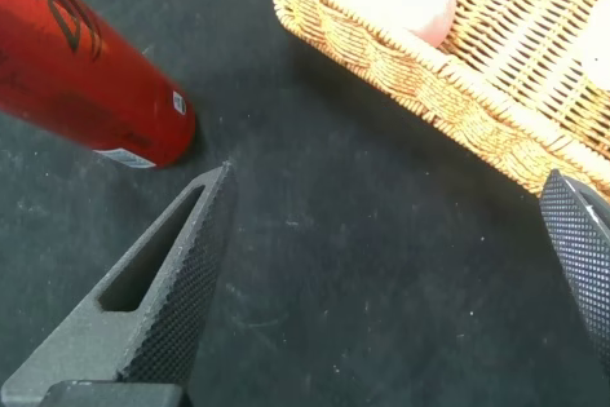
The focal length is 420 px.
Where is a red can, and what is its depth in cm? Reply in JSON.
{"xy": [40, 61], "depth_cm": 14.5}
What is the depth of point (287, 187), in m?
0.242
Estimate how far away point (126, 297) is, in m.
0.082
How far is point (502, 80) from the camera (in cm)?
23.8
